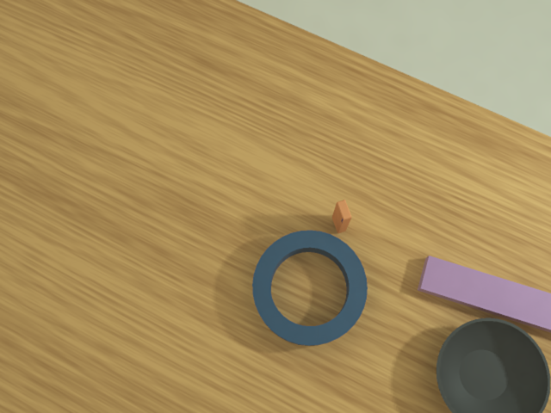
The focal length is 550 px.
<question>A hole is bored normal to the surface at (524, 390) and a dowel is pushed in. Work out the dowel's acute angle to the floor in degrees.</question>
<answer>Approximately 54 degrees</answer>
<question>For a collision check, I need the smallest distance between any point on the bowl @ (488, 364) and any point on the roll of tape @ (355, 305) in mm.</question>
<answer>Approximately 78 millimeters</answer>
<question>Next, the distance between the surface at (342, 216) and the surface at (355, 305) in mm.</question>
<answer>Approximately 87 millimeters</answer>
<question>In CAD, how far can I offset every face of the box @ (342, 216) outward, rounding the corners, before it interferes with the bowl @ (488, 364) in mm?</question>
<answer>Approximately 139 millimeters</answer>
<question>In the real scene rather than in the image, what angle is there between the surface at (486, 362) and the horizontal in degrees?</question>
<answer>Approximately 0 degrees</answer>
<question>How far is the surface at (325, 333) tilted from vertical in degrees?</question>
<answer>Approximately 90 degrees</answer>
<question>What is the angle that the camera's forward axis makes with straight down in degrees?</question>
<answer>Approximately 16 degrees</answer>
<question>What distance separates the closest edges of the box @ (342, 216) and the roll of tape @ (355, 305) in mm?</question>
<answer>Approximately 9 millimeters</answer>
